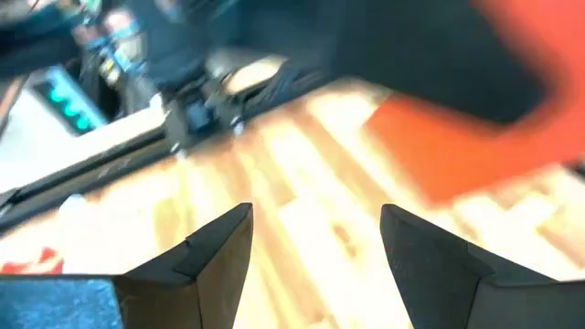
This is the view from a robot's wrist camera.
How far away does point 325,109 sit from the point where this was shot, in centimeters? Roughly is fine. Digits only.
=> 52
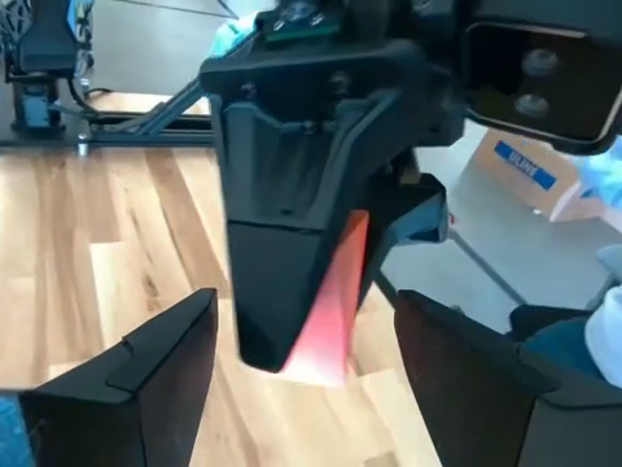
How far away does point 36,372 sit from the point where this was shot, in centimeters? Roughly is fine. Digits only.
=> 32
